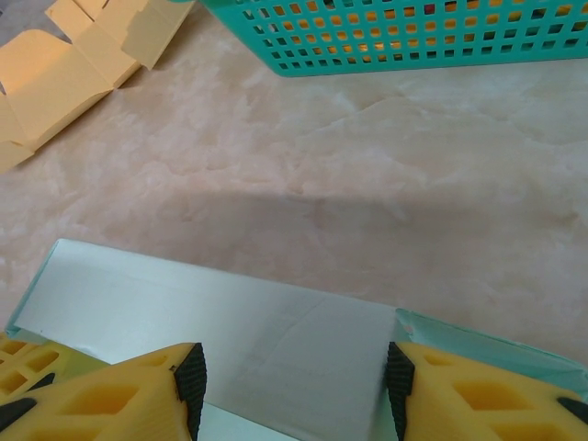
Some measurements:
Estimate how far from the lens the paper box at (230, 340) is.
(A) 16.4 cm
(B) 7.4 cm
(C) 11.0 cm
(C) 11.0 cm

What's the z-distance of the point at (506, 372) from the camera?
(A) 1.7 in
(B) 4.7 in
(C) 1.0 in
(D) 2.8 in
(D) 2.8 in

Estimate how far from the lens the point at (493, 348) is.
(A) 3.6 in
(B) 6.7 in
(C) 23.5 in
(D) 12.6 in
(B) 6.7 in

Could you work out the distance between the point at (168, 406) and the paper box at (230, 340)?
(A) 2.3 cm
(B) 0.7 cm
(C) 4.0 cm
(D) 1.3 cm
(C) 4.0 cm

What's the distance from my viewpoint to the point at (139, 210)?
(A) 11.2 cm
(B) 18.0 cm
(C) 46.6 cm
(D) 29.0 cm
(D) 29.0 cm

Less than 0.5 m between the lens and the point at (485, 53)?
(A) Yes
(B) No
(A) Yes

